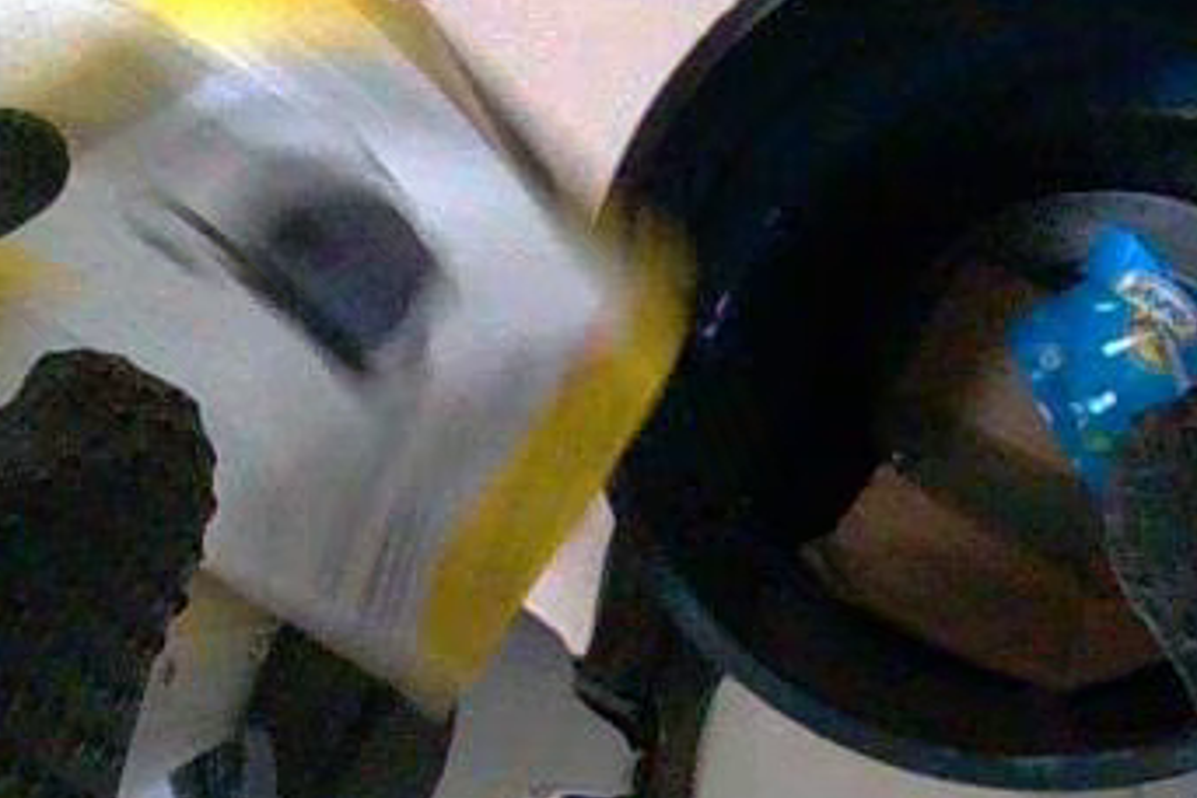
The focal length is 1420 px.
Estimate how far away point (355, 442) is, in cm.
27.2
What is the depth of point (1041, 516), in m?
0.583
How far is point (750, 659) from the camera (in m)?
0.401
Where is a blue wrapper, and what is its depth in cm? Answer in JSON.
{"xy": [1118, 344], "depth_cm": 56.8}
